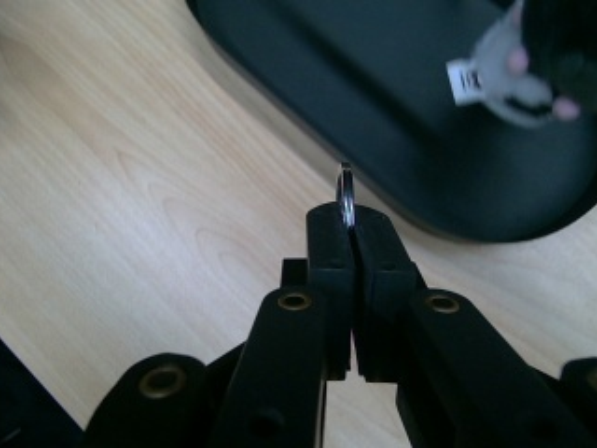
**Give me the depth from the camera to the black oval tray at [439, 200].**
24.4cm

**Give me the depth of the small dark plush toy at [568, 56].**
14.0cm

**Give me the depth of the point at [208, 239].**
25.7cm

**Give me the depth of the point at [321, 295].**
7.4cm

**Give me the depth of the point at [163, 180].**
26.4cm

